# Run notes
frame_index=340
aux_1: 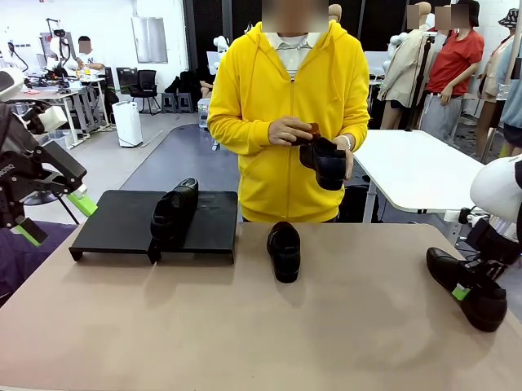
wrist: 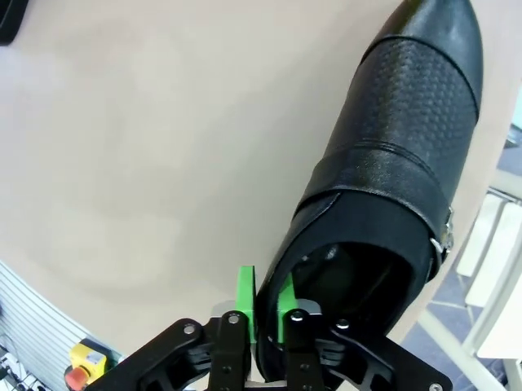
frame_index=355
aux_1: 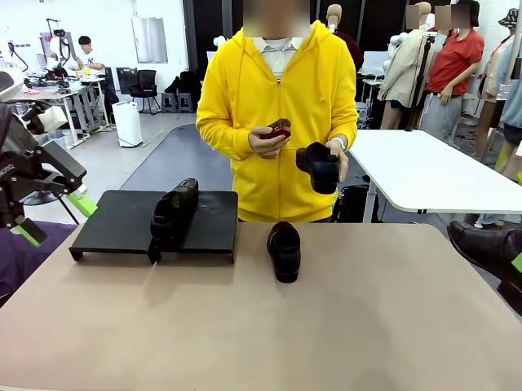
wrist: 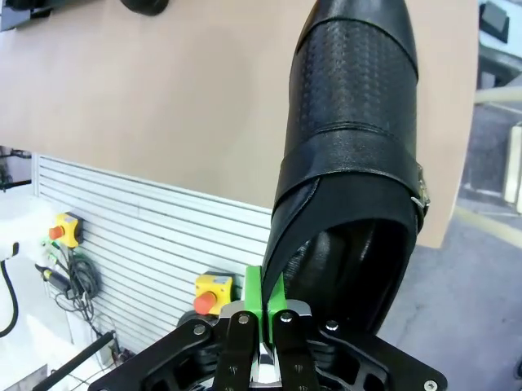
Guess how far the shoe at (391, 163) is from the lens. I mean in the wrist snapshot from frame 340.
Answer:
About 11.4 centimetres
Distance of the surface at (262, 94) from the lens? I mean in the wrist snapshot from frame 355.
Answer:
About 39.8 centimetres
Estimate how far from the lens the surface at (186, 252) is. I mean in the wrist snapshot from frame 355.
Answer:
About 65.5 centimetres
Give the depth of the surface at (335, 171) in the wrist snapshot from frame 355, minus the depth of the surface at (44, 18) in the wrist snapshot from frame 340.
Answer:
-8.8 centimetres
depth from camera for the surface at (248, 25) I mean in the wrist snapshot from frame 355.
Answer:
About 38.1 centimetres
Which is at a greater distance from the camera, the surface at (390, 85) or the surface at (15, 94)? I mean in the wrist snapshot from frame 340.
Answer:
The surface at (15, 94)
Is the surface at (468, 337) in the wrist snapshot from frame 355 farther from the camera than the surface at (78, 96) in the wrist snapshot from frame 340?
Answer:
Yes
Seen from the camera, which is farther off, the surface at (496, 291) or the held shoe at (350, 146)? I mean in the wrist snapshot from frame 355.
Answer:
The surface at (496, 291)
